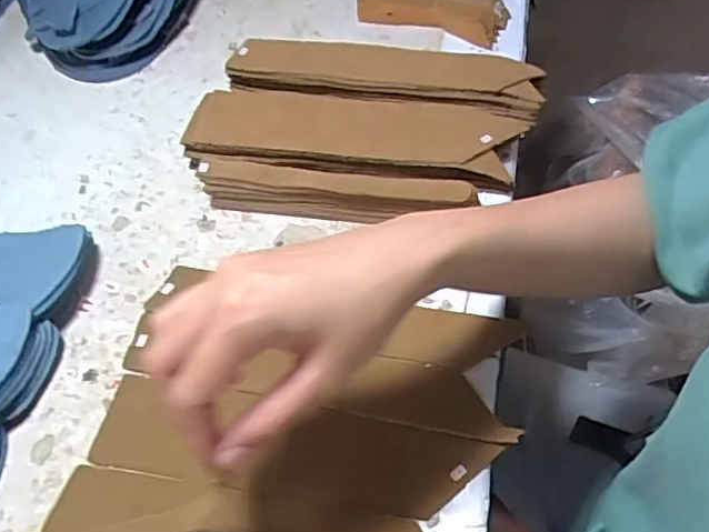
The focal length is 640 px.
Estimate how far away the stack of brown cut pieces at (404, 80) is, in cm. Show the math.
Edge pixels: (232, 53), (541, 92)
Actual span ≈ 24.4 cm
Span in the image = √((541 − 232)² + (92 − 53)²) = 311 px
Depth = focal length × actual span / span in the image = 640 × 24.4 / 311 = 50.2 cm
